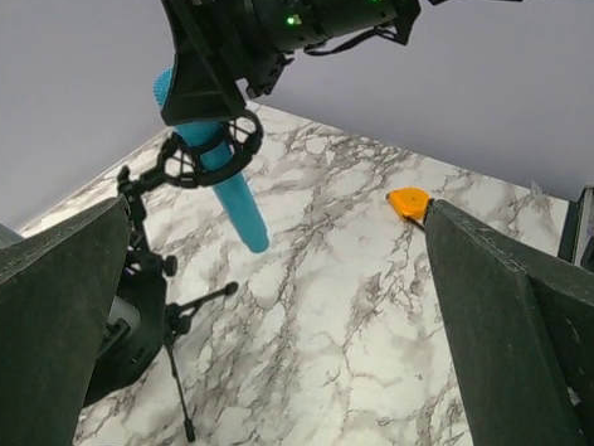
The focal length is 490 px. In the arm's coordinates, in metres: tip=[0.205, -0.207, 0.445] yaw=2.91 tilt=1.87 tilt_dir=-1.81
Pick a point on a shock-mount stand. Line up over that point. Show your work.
Shock-mount stand: at (135, 339)
Going straight down, the gripper lands: below the image
Error right in the image ≈ -0.087 m
Error up in the image ≈ 0.062 m
Image right, in the arm's axes = (cos(yaw), sin(yaw)) = (cos(2.91), sin(2.91)) = (-0.973, 0.230)
Image up, in the arm's axes = (-sin(yaw), cos(yaw)) = (-0.230, -0.973)
Move = error right · image right + error up · image up = -0.087 · (-0.973, 0.230) + 0.062 · (-0.230, -0.973) = (0.070, -0.080) m
Target = tip + move = (0.205, -0.207) + (0.070, -0.080) = (0.275, -0.287) m
Distance to move = √(0.070² + (-0.080)²) = 0.106 m
Lined up to begin with (within 0.02 m)? 0.106 ≥ 0.02, so no
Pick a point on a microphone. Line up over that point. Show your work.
Microphone: at (235, 198)
Going straight down, the gripper lands: below the image
Error right in the image ≈ -0.058 m
Error up in the image ≈ 0.279 m
Image right, in the arm's axes = (cos(yaw), sin(yaw)) = (cos(2.91), sin(2.91)) = (-0.973, 0.230)
Image up, in the arm's axes = (-sin(yaw), cos(yaw)) = (-0.230, -0.973)
Move = error right · image right + error up · image up = -0.058 · (-0.973, 0.230) + 0.279 · (-0.230, -0.973) = (-0.008, -0.285) m
Target = tip + move = (0.205, -0.207) + (-0.008, -0.285) = (0.197, -0.492) m
Distance to move = √((-0.008)² + (-0.285)²) = 0.285 m
Lined up to begin with (within 0.02 m)? 0.285 ≥ 0.02, so no
